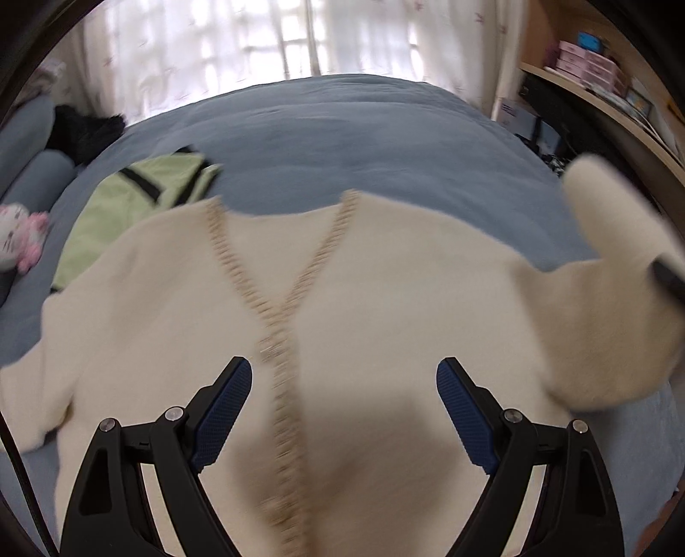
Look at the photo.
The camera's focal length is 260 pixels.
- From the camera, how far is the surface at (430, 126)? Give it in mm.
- Approx. 494 millimetres.
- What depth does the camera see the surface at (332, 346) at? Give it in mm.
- Approx. 214 millimetres.
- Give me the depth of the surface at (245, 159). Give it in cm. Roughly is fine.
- Approx. 40 centimetres.
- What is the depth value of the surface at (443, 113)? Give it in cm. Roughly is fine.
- Approx. 55 centimetres.
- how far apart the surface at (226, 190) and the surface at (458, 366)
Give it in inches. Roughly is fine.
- Approx. 15 inches.
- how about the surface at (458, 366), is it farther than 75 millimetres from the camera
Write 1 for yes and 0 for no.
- 1
